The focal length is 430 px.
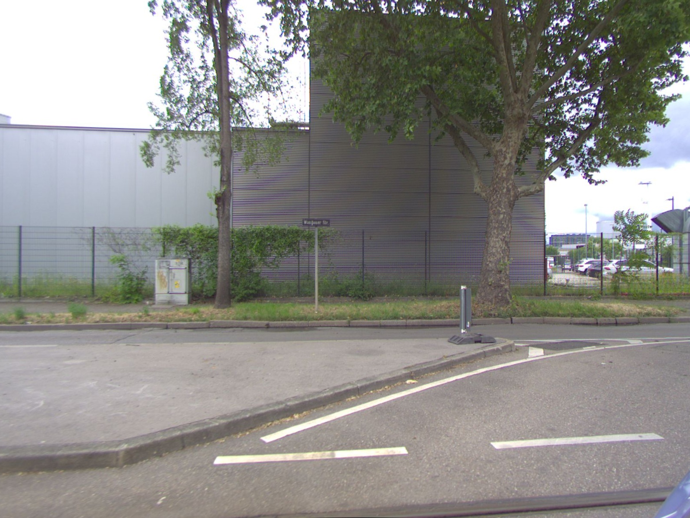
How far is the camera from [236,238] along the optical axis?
52.6 feet

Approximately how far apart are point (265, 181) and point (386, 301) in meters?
8.62

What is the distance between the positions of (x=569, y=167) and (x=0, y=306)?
19486mm

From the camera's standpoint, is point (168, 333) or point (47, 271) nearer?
point (168, 333)

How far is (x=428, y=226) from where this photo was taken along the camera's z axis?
64.7 feet

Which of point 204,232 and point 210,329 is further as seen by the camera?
point 204,232

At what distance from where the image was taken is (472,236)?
19.8 m

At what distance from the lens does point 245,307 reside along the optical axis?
1276cm

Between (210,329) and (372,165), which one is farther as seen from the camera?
(372,165)

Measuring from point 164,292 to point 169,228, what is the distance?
7.65 feet

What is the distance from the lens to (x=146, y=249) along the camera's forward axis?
52.9ft

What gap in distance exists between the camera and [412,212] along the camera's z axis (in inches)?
773

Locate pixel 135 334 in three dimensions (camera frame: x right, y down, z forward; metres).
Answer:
(-4.75, 1.65, 9.94)

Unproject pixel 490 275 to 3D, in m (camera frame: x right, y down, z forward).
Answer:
(4.43, 0.49, 12.83)

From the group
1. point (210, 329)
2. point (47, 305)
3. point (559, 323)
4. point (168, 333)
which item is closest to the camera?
point (168, 333)

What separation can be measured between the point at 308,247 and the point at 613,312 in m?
10.4

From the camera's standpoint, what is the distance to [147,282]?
17.1 meters

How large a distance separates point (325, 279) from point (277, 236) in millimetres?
3986

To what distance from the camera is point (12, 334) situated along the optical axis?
10.3 metres

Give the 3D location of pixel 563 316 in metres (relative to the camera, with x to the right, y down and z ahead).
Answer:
(6.58, 1.65, 12.64)

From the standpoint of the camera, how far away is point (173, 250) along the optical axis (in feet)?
52.3

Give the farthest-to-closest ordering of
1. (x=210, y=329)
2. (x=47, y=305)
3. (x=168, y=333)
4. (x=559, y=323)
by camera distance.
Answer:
(x=47, y=305) > (x=559, y=323) > (x=210, y=329) > (x=168, y=333)

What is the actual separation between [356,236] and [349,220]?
0.78 m
